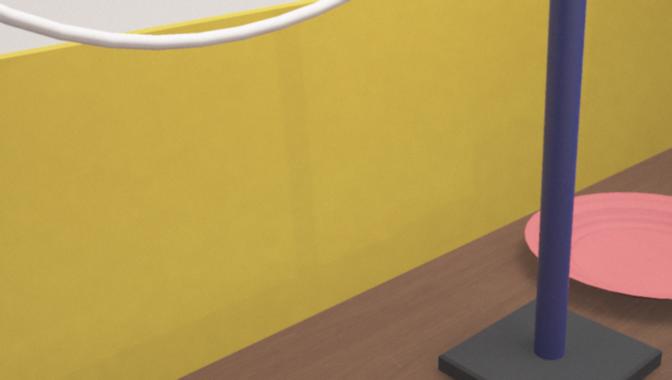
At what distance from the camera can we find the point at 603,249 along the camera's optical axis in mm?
663

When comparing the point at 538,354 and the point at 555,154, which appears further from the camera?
the point at 538,354

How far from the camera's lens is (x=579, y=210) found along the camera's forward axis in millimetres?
709

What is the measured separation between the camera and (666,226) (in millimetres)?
688

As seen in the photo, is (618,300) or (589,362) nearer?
(589,362)

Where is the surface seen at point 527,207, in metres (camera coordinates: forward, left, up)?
(1.050, -0.265, -0.025)

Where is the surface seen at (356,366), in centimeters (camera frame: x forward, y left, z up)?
(53.5, -1.4, -12.5)

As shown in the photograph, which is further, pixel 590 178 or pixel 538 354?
pixel 590 178

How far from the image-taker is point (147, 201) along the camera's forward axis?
681mm

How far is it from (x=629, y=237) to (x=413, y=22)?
321mm

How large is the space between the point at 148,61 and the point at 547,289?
378mm

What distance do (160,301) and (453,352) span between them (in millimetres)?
318

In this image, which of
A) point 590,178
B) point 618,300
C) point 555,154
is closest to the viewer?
point 555,154

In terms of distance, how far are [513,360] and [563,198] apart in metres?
0.12

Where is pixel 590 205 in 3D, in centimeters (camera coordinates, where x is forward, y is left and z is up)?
(71.4, -24.0, -1.5)

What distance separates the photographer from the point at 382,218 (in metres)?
0.88

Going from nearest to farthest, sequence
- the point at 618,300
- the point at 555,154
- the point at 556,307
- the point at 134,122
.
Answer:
1. the point at 555,154
2. the point at 556,307
3. the point at 618,300
4. the point at 134,122

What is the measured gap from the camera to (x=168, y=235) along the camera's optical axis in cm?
70.3

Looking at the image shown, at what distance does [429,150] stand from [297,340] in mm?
389

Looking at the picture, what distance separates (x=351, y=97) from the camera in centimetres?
79.7

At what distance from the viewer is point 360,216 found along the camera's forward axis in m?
0.85

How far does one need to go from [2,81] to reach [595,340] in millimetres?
474

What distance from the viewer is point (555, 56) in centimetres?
42.8
